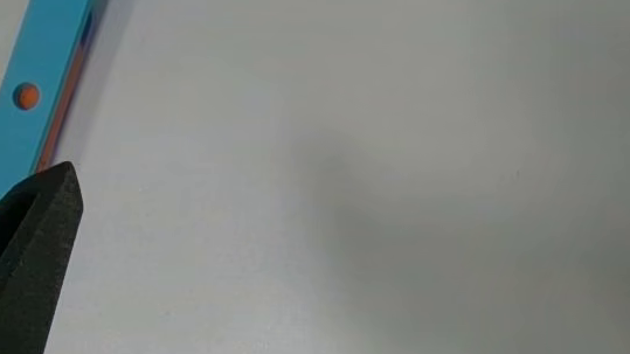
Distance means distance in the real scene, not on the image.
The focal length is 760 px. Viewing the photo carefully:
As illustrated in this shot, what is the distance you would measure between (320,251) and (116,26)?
0.104 meters

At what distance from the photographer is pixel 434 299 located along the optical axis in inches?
9.10

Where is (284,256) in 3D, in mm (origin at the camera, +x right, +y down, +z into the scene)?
(-10, 25, 239)

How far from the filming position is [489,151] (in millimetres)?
237

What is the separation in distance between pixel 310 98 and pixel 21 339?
160 millimetres

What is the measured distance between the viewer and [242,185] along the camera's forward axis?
245 millimetres

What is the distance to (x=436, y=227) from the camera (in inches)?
9.24

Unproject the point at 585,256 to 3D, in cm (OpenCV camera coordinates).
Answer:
(8.1, 2.4, 22.8)

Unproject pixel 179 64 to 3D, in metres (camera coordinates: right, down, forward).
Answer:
(-0.045, -0.037, 0.255)

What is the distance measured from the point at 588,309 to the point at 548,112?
0.061 m

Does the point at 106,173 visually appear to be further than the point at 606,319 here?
Yes

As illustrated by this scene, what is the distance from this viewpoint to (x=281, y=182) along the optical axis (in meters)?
0.243

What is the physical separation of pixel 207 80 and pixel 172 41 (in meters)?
0.018

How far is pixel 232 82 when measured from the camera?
0.824 feet

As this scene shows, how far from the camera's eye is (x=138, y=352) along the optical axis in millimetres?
240

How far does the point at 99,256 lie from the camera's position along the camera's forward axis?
0.248m

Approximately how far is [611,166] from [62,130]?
177 millimetres

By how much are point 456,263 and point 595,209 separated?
0.147 feet

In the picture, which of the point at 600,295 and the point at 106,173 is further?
the point at 106,173

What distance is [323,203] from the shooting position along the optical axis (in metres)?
0.241
